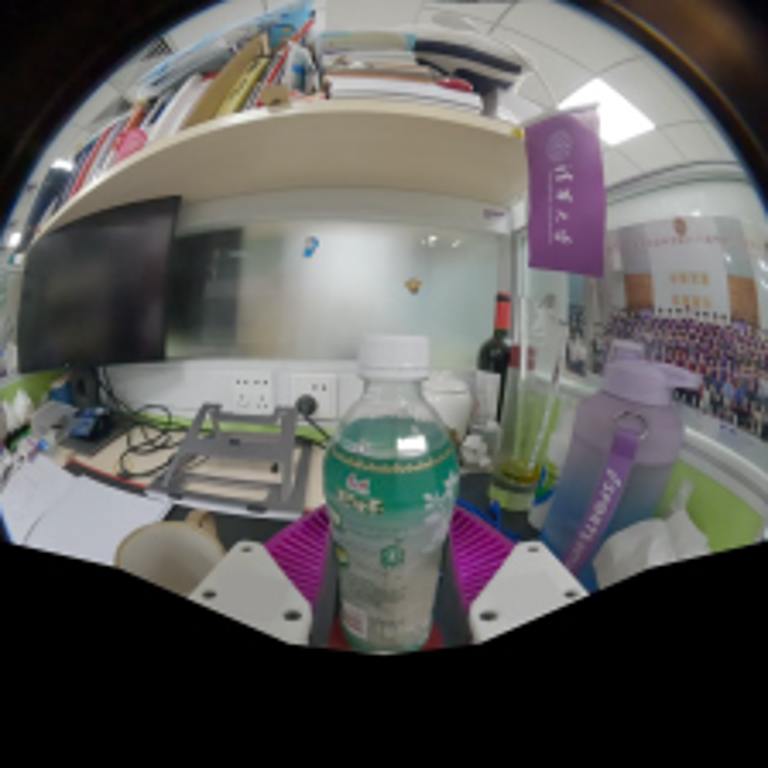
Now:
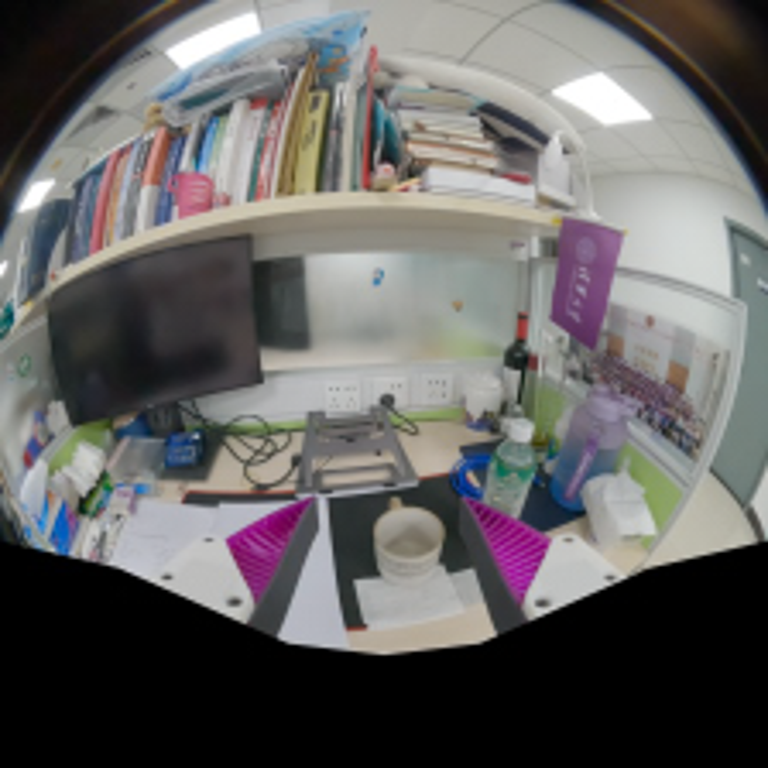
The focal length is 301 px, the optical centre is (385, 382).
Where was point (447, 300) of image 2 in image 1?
[399, 277]
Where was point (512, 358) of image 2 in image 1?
[489, 358]
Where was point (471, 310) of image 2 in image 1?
[433, 293]
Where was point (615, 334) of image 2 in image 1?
[635, 273]
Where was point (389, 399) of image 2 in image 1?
[308, 404]
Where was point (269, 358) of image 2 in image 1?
[183, 339]
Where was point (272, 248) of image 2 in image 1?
[203, 215]
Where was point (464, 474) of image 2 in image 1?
hidden
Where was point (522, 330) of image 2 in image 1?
[504, 317]
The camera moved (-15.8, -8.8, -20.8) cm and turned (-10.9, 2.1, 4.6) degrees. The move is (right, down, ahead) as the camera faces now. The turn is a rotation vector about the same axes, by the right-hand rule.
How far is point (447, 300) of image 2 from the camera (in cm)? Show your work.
In image 1: (399, 277)
Lens distortion: small
With the camera's turn undone = (399, 277) rotated by (10.9, -2.1, -4.6) degrees = (377, 207)
Disparity in y = 207 − 300 = -93 px
Pixels from centre = 207 − 382 = -175 px
Depth = (focal length × move down − pixels from centre × move ahead) / disparity = (301 × (-8.8) − (-175) × (-20.8)) / (-93) = (-2648.8 − 3640) / (-93) = -6288.8 / (-93) = 67.6 cm
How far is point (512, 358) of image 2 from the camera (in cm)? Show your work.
In image 1: (489, 358)
Lens distortion: too large to triangulate
Estimated depth ≈ 67.4 cm
